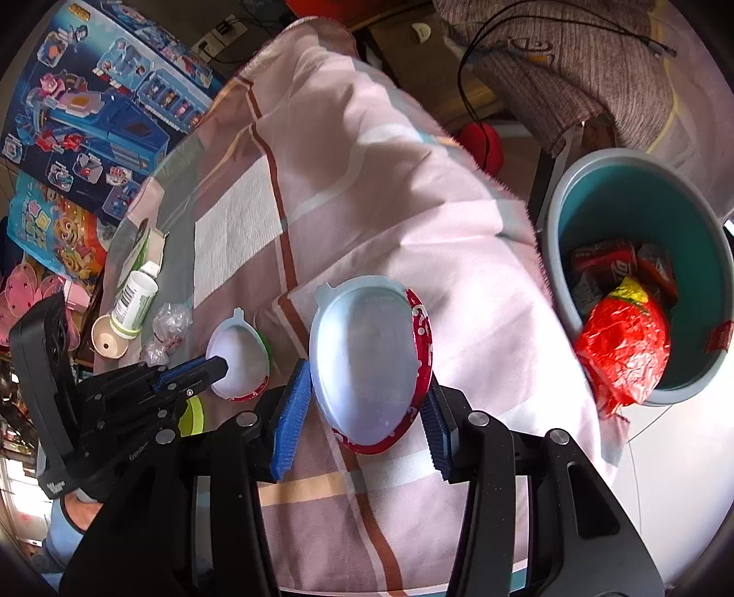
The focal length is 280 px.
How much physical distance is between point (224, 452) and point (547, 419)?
13.1 centimetres

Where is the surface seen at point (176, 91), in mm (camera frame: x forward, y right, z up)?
(332, -348, 380)

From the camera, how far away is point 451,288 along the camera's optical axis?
0.422 ft

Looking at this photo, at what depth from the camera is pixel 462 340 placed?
125 mm

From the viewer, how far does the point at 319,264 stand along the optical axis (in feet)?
0.62

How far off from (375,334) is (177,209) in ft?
1.45

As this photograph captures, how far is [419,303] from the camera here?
0.10 metres

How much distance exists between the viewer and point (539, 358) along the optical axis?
0.12m

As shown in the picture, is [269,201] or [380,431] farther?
[269,201]

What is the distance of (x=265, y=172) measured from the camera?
26.7 centimetres

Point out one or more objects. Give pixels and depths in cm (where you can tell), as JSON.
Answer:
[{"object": "crumpled red foil wrapper", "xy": [623, 344]}, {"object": "small beige cap", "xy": [109, 341]}, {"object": "teal round plastic bin", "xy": [592, 193], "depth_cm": 21.1}, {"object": "pink checked tablecloth", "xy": [367, 183], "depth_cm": 18.3}]

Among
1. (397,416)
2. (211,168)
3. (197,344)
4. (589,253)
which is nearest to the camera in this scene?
(397,416)

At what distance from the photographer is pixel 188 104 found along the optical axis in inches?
14.52

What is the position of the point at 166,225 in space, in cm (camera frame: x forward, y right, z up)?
(38.2, -33.1, 11.8)

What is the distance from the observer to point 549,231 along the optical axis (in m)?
0.18

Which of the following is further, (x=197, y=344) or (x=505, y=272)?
(x=197, y=344)

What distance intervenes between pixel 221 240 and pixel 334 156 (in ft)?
0.49

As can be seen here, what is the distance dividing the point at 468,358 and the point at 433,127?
0.618ft
